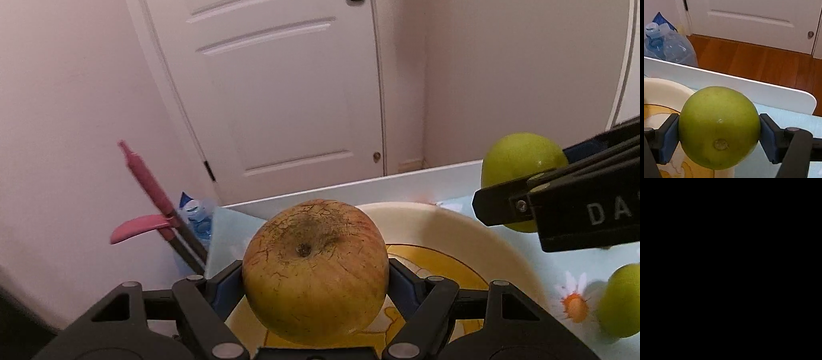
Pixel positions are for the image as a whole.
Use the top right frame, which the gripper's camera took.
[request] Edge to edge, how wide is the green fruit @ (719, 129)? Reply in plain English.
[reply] The true width of the green fruit @ (719, 129) is 4.7 centimeters.
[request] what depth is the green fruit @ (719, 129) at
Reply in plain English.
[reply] From the lens, the green fruit @ (719, 129) is about 11.4 centimeters away.
